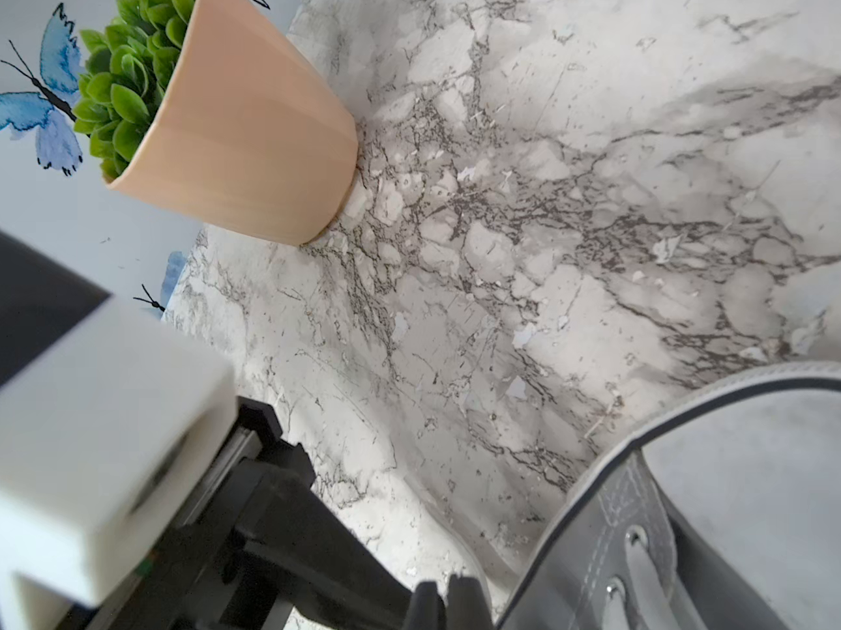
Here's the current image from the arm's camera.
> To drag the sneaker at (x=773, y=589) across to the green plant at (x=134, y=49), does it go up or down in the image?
Up
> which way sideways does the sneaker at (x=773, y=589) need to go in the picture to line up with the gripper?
Left
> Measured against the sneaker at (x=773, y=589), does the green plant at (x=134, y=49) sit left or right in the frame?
Left
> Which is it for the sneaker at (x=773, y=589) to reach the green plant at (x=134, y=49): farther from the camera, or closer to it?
Farther
